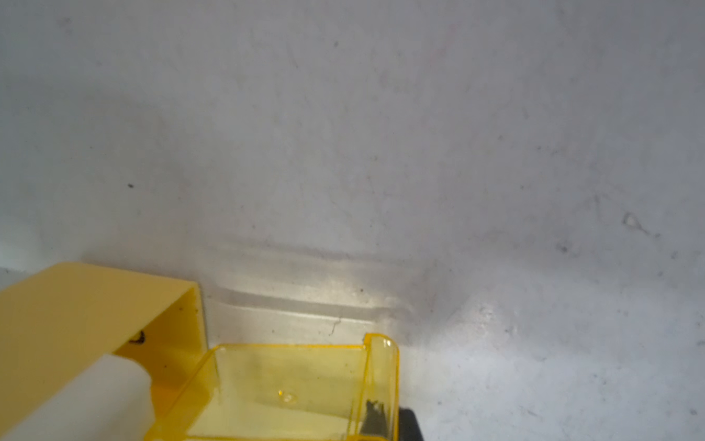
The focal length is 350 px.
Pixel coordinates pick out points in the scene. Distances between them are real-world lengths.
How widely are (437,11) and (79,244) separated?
4.93 inches

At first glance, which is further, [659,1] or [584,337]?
[584,337]

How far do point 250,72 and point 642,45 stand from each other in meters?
0.091

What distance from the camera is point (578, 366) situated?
9.7cm

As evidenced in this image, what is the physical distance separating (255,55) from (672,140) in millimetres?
102

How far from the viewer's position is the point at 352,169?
94 millimetres

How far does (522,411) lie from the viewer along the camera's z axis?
0.107 meters

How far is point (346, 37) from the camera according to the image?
0.278 ft

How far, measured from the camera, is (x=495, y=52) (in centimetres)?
7.8

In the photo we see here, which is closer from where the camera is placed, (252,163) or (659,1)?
(659,1)

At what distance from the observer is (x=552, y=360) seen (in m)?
0.099

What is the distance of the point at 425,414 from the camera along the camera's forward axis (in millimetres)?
116

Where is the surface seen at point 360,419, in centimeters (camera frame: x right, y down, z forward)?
(0.3, 5.0, 9.4)

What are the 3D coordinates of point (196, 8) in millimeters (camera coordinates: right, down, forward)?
(-37, -47, 91)

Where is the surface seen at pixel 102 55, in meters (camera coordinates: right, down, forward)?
(-0.064, -0.040, 0.100)

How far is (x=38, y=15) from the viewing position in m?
0.101

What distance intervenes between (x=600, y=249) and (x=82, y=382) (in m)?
0.125

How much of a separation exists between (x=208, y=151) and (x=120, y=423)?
6.3cm

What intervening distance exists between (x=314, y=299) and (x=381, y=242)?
0.028 m

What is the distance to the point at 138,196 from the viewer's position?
11.2cm
